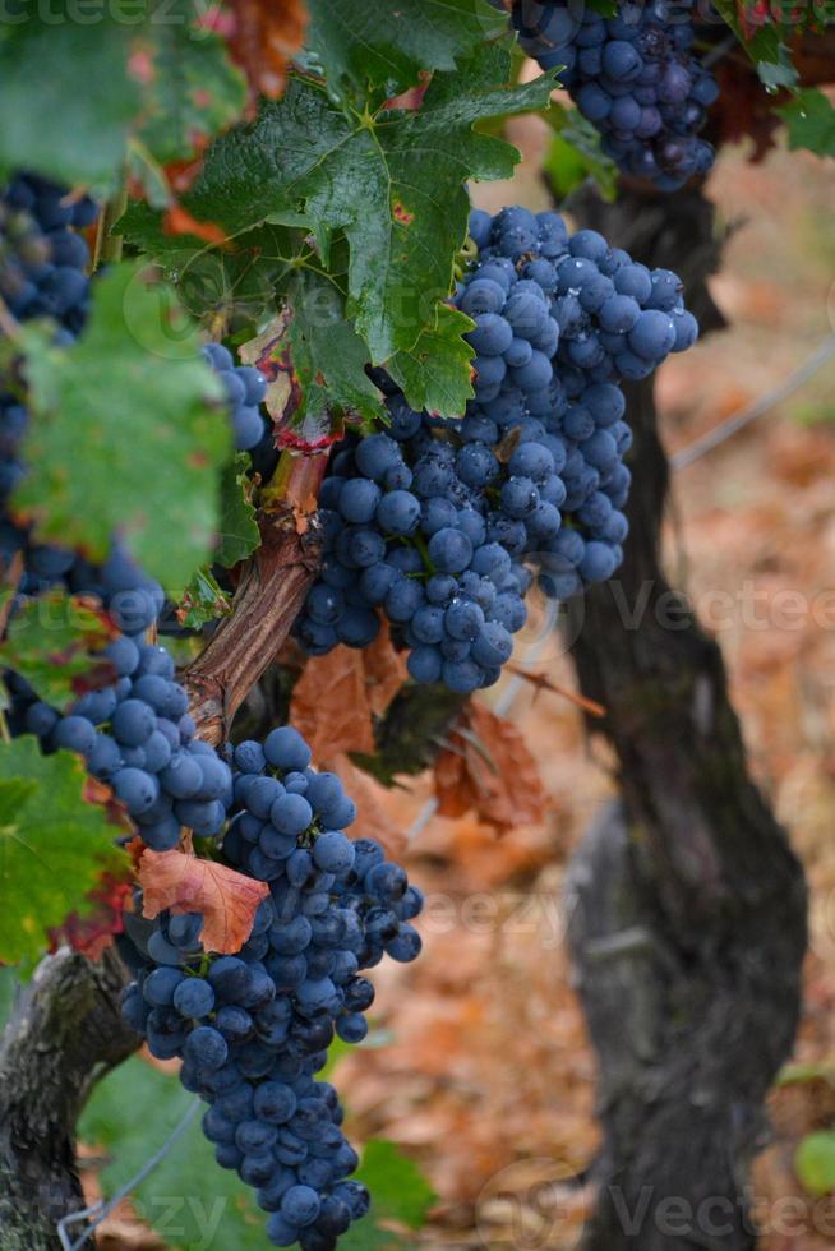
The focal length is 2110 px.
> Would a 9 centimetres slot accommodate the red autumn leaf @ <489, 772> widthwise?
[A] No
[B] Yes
B
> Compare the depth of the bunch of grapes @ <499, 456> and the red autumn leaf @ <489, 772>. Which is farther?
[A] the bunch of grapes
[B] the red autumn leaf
B
